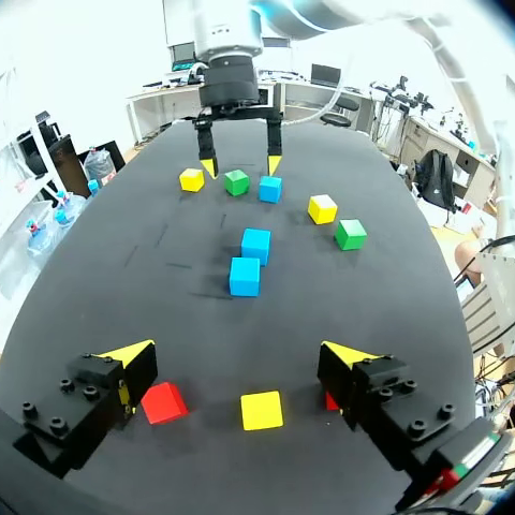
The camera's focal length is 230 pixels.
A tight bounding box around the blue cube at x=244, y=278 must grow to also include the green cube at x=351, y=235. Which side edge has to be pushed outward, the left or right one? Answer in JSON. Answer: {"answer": "right"}
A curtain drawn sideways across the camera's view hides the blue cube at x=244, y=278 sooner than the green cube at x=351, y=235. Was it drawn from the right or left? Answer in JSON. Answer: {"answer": "left"}
